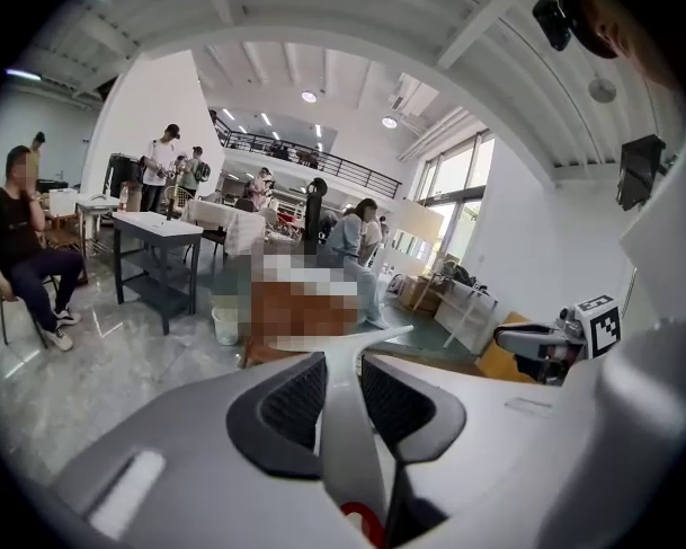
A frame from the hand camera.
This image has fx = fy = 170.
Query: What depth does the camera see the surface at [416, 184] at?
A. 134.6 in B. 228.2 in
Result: B
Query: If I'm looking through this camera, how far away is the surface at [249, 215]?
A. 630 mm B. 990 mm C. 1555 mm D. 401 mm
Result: C
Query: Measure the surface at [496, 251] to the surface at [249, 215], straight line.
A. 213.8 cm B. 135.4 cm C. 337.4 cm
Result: C
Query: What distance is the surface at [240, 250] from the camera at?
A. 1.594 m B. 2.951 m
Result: A
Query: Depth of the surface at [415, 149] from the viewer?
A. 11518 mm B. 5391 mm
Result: B
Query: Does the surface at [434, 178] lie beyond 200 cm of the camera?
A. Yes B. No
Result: A
